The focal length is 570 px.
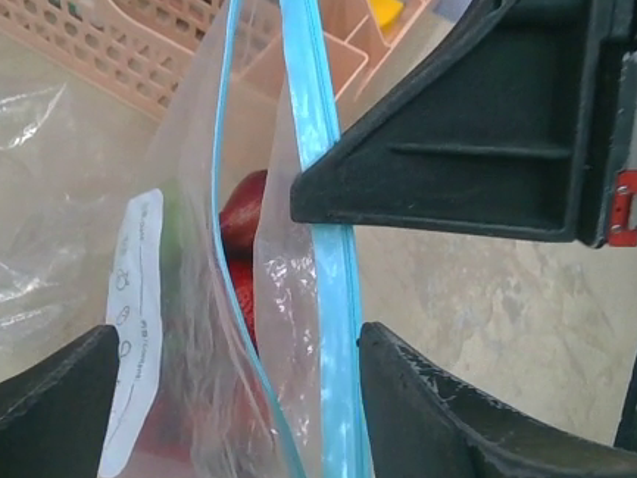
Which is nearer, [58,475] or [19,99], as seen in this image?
[58,475]

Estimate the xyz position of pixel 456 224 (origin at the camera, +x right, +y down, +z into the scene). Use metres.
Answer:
(0.040, -0.004, 0.172)

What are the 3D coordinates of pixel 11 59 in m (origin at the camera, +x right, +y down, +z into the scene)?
(-0.258, -0.151, 0.457)

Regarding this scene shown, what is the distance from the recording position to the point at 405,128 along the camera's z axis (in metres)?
0.168

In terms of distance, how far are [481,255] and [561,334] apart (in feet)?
0.265

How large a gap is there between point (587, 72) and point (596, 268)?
1.206 feet

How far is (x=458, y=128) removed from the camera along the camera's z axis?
16.6 centimetres

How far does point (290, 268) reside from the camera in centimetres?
18.7

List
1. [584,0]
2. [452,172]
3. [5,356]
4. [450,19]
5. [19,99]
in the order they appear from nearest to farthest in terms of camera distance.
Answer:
[584,0], [452,172], [5,356], [19,99], [450,19]

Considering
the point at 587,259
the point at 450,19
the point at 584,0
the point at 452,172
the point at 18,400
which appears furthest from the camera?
the point at 450,19

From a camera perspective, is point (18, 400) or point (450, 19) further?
point (450, 19)

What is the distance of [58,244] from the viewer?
383 mm

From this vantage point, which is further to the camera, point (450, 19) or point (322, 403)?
point (450, 19)

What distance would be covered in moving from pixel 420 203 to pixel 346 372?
54mm

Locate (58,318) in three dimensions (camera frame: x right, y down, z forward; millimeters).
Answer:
(-168, 51, 356)

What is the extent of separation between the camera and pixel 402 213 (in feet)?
0.571

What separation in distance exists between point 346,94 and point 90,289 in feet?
0.728

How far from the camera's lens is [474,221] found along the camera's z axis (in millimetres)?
172

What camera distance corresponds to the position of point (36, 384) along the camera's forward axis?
9.7 cm

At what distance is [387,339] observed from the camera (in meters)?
0.131

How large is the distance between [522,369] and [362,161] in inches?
11.79

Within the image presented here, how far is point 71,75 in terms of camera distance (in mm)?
462

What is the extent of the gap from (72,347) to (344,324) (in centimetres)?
7.8
